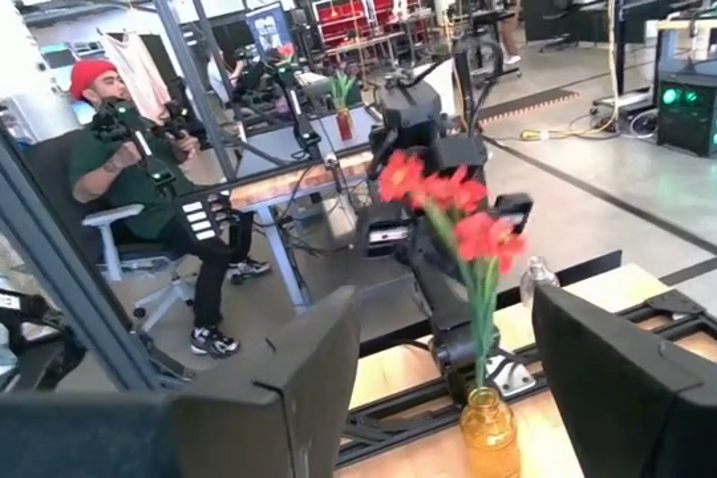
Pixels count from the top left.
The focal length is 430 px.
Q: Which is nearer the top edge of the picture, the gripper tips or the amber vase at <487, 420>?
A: the gripper tips
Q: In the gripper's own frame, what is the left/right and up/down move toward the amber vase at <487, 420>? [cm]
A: right by 8.6 cm, then down by 31.0 cm
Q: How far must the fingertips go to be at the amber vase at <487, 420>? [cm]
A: 42.9 cm
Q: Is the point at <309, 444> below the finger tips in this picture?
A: yes
